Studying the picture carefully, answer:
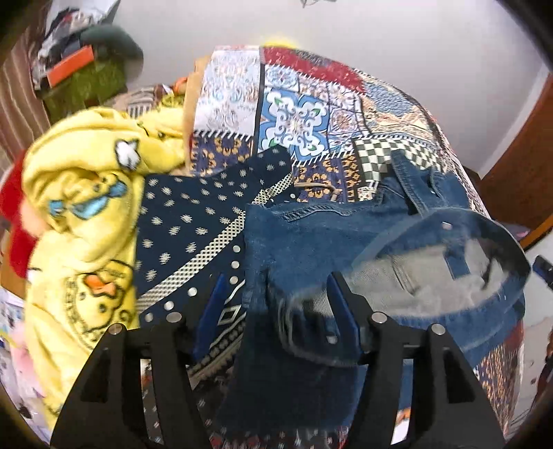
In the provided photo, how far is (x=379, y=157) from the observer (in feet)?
0.97

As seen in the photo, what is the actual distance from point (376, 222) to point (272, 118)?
0.23 meters

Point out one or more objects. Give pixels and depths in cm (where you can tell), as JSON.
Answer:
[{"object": "metal button", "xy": [447, 226], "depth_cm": 19.4}, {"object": "yellow blanket", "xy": [82, 214]}, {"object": "jacket", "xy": [311, 249], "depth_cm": 19.8}, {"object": "navy cloth", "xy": [194, 221], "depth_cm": 22.1}]

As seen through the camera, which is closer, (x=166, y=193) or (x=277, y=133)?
(x=166, y=193)

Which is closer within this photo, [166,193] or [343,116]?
[166,193]

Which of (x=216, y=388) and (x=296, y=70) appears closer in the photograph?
(x=216, y=388)

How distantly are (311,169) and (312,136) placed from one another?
0.07 m

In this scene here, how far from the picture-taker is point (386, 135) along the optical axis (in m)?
0.32

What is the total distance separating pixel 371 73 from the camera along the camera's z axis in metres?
0.91

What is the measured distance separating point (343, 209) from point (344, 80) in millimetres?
339

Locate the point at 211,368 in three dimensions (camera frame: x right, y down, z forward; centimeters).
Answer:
(-5.6, 12.5, 14.7)

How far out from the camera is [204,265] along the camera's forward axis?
199 mm

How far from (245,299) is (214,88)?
0.31 m

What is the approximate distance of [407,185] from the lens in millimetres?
233

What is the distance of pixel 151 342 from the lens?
0.197 ft

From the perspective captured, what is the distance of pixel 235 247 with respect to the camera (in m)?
0.22

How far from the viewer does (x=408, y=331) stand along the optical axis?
68 millimetres

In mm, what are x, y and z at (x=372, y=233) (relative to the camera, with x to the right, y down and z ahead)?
(102, 9, 212)
